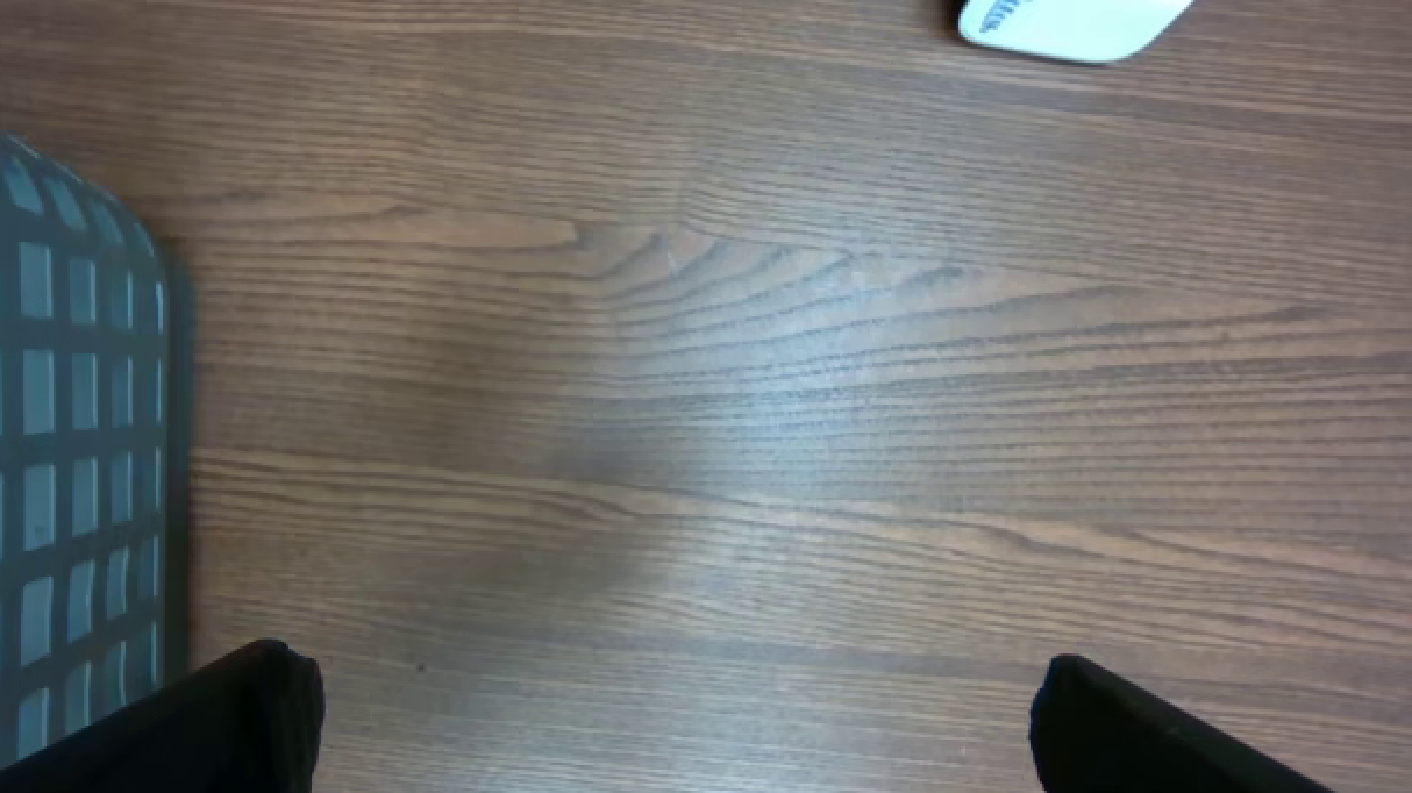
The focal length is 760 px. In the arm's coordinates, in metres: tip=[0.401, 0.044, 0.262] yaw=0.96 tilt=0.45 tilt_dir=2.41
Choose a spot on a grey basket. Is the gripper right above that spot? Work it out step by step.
Grey basket: pixel (50, 454)
Going straight down, the gripper lands at: (637, 485)
Error right in the picture ~ -0.187 m
Error up in the picture ~ 0.019 m
Picture right, in the arm's axes = (cos(yaw), sin(yaw)) = (cos(0.96), sin(0.96)) = (0.574, 0.819)
Picture up, in the arm's axes = (-sin(yaw), cos(yaw)) = (-0.819, 0.574)
Move = error right * picture right + error up * picture up = -0.187 * (0.574, 0.819) + 0.019 * (-0.819, 0.574) = (-0.123, -0.142) m
New position = tip + move = (0.401, 0.044) + (-0.123, -0.142) = (0.278, -0.098) m
Distance to move = sqrt((-0.123)**2 + (-0.142)**2) = 0.188 m
Lined up (within 0.02 m)? 0.188 >= 0.02, so no
